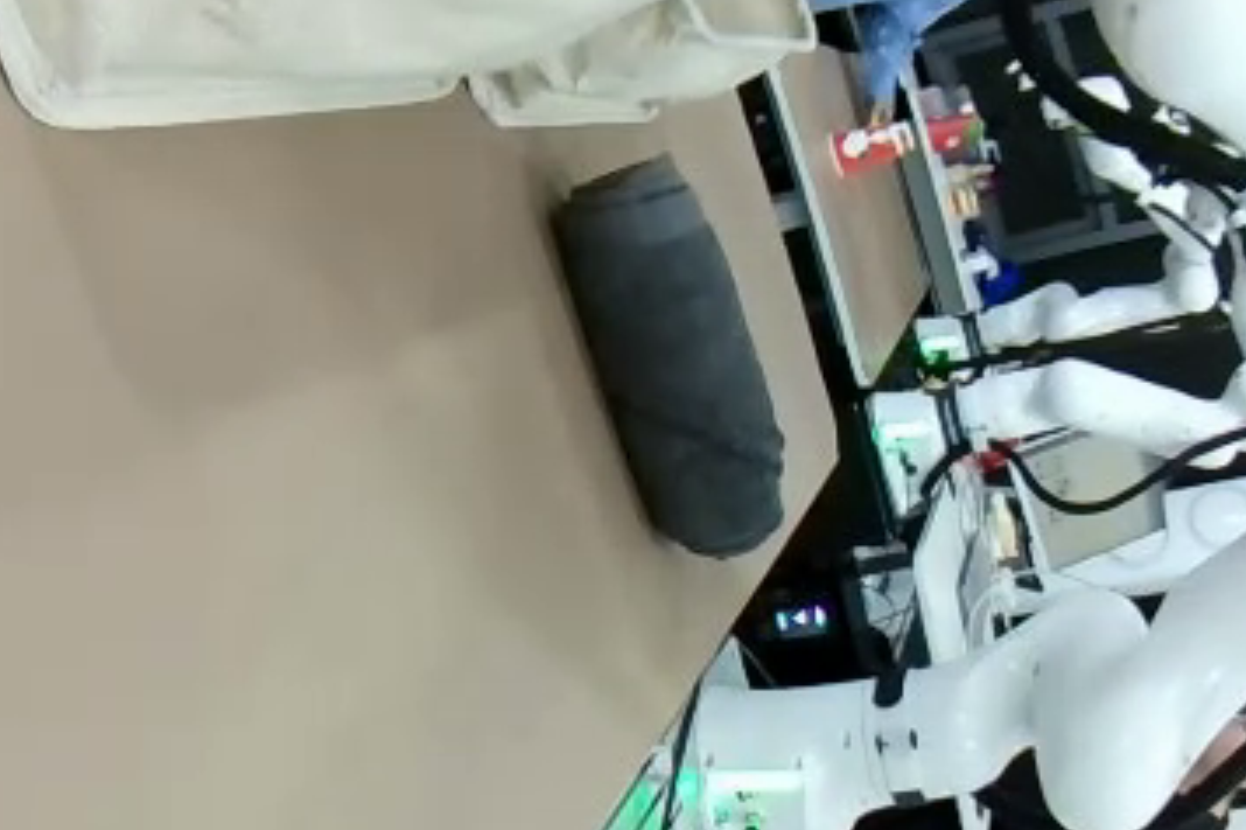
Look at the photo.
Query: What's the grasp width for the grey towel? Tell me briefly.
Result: That'd be about 84 mm.
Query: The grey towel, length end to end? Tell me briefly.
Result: It comes to about 206 mm.
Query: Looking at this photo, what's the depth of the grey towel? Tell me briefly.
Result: About 623 mm.
